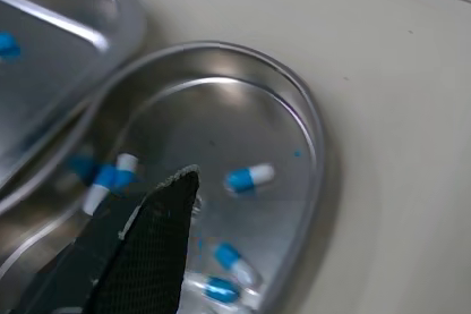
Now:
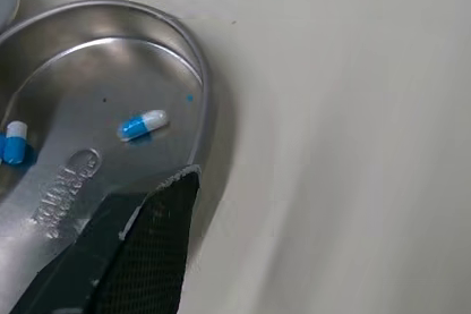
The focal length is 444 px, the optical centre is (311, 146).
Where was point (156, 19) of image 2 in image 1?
[273, 70]
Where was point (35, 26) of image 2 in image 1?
[156, 62]
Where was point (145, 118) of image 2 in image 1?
[253, 170]
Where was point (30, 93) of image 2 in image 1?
[141, 124]
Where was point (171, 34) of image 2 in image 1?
[286, 85]
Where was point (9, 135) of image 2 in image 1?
[120, 168]
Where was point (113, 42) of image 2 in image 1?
[225, 83]
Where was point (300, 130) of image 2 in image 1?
[408, 208]
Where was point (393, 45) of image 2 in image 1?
out of view
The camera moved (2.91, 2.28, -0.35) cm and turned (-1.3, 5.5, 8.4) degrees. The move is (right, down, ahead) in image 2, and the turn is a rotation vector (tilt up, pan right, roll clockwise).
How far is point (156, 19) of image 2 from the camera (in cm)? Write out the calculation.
In image 1: (273, 70)
Lens distortion: small
Without the rotation = (273, 70) rotated by (1.3, -5.5, -8.4) degrees = (218, 68)
Disparity in x = 218 − 156 = 62 px
Pixels from centre = 218 − 311 = -93 px
Depth = (focal length × move right − pixels from centre × move ahead) ÷ disparity = (444 × 2.91 − (-93) × (-0.35)) ÷ 62 = (1292.04 − 32.55) ÷ 62 = 1259.49 ÷ 62 = 20.3 cm
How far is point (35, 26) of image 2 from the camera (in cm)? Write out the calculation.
In image 1: (156, 62)
Lens distortion: small
Without the rotation = (156, 62) rotated by (1.3, -5.5, -8.4) degrees = (94, 76)
Disparity in x = 94 − 35 = 59 px
Pixels from centre = 94 − 311 = -217 px
Depth = (focal length × move right − pixels from centre × move ahead) ÷ disparity = (444 × 2.91 − (-217) × (-0.35)) ÷ 59 = (1292.04 − 75.95) ÷ 59 = 1216.09 ÷ 59 = 20.6 cm
